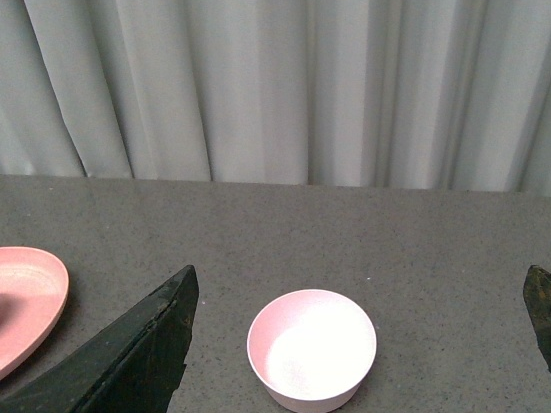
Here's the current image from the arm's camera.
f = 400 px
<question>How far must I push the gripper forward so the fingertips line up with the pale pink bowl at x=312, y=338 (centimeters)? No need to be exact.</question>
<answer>22</answer>
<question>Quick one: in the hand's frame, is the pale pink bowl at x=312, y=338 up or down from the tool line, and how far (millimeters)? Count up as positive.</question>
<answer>-293</answer>
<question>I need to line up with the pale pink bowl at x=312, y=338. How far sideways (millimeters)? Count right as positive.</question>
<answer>-18</answer>
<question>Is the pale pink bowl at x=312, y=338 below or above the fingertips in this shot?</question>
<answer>below</answer>
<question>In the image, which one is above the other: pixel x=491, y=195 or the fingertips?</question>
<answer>pixel x=491, y=195</answer>
